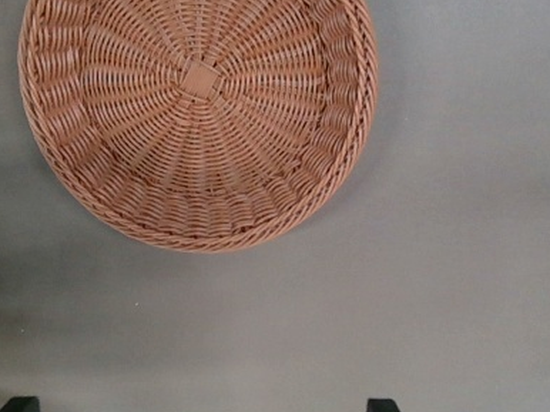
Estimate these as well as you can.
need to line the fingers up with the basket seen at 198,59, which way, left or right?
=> left
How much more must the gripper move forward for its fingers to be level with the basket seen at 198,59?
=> 0.346 m
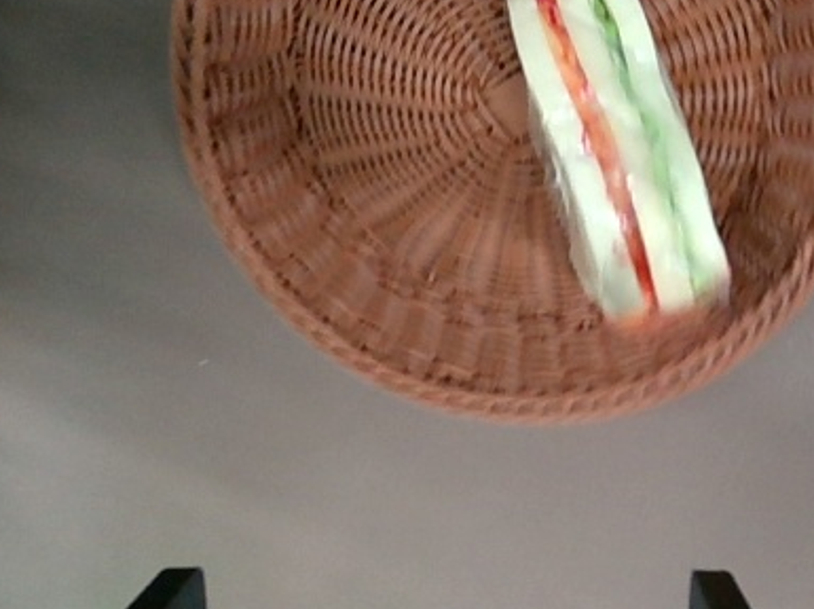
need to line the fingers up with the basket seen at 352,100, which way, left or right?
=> left
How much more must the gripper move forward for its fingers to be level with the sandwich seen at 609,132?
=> 0.156 m
